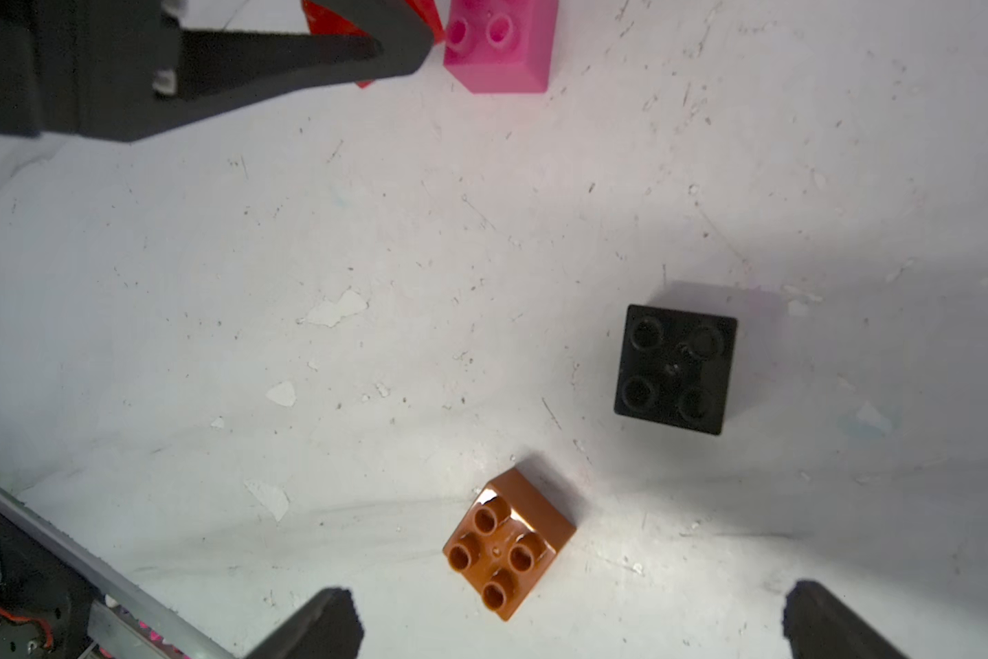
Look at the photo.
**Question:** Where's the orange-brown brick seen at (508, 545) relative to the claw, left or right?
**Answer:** left

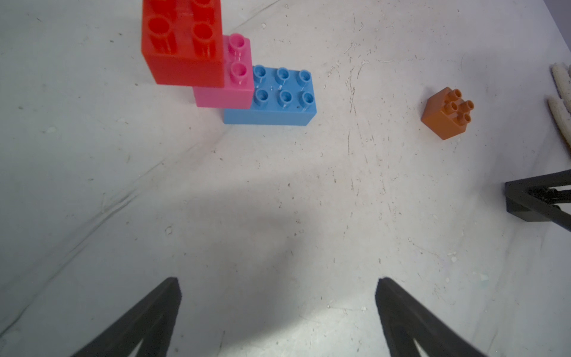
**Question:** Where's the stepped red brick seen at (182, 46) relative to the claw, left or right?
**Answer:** left

